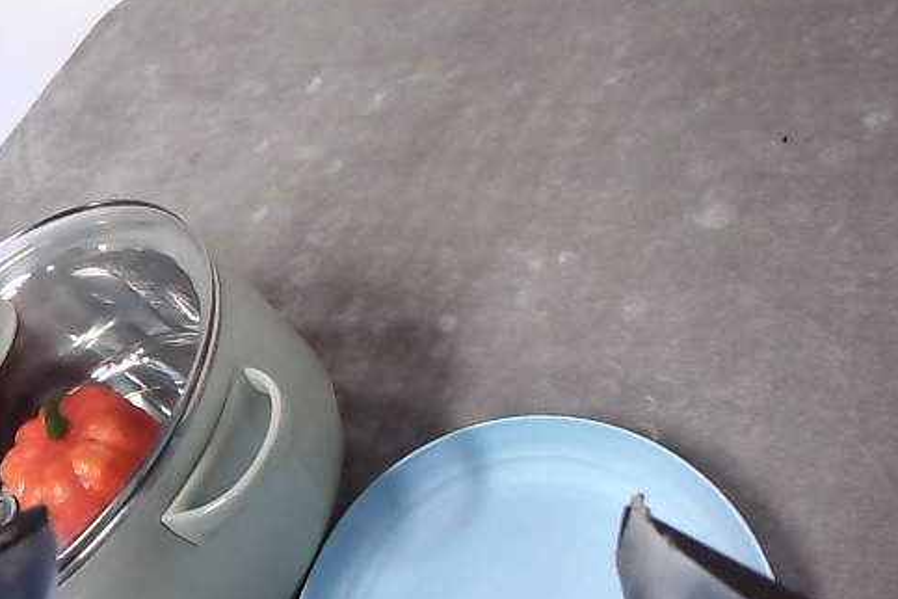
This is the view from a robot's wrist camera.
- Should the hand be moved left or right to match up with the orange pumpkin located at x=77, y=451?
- left
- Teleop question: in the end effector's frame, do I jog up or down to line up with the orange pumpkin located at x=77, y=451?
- down
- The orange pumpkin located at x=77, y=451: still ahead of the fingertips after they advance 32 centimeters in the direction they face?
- no
